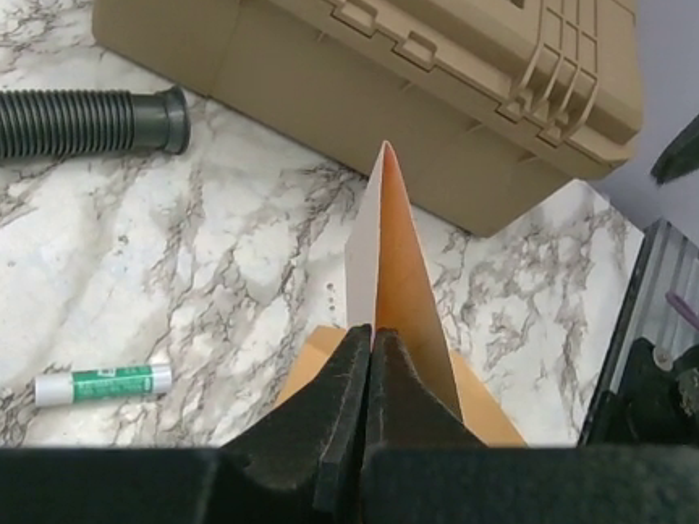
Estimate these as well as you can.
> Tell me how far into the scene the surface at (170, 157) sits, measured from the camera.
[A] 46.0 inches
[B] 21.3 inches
[B]
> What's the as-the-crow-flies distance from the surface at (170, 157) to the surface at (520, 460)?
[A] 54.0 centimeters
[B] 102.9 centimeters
[A]
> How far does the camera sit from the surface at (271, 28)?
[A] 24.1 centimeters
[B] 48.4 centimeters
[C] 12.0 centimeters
[B]
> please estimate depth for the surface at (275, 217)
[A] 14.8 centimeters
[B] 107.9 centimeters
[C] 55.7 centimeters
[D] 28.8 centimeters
[C]
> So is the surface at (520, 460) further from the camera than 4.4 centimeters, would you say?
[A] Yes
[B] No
[B]
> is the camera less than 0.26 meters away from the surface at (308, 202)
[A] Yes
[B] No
[B]
